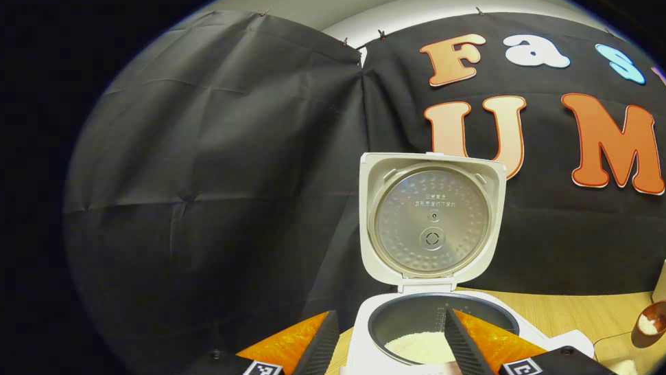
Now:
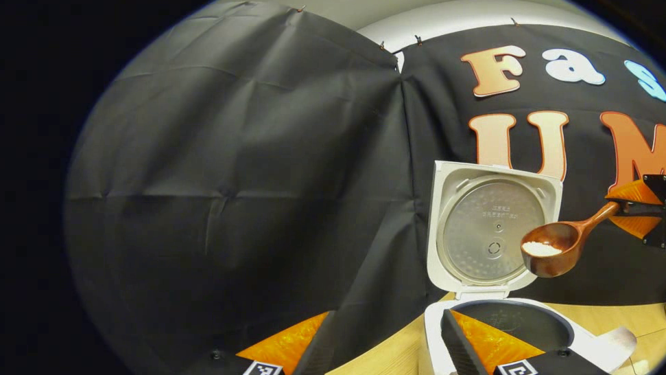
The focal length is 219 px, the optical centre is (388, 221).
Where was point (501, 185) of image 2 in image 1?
[434, 173]
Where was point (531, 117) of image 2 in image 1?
[487, 103]
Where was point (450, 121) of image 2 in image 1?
[408, 113]
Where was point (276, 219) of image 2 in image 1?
[233, 219]
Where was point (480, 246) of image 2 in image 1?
[416, 237]
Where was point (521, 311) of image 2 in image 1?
[468, 305]
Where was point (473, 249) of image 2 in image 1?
[409, 240]
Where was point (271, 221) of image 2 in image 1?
[229, 222]
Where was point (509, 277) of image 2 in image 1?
[454, 269]
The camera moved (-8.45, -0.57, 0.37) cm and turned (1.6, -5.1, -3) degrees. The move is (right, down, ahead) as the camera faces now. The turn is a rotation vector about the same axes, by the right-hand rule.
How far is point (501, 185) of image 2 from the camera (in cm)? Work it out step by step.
Match in image 1: (434, 173)
Lens distortion: too large to triangulate
Estimated depth ≈ 33.5 cm
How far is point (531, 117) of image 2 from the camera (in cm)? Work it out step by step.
Match in image 1: (487, 103)
Lens distortion: too large to triangulate
Estimated depth ≈ 53.6 cm
